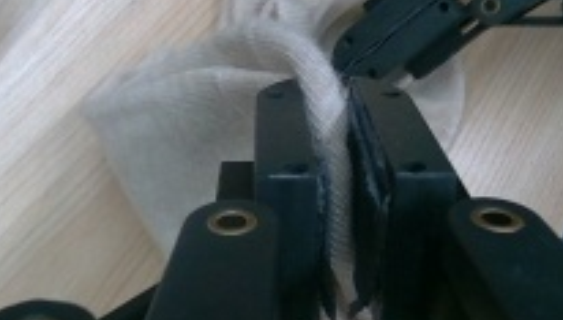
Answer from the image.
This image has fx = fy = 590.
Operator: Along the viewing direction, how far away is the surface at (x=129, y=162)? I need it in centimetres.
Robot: Approx. 15.7 centimetres
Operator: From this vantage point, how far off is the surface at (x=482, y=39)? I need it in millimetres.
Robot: Approx. 209 millimetres
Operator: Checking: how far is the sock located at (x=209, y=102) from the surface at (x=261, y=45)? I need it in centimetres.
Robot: Approx. 1.6 centimetres
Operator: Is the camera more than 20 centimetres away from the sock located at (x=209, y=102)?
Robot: No
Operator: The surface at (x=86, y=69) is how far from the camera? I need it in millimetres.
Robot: Approx. 174 millimetres
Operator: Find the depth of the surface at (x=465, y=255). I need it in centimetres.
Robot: Approx. 6.9 centimetres
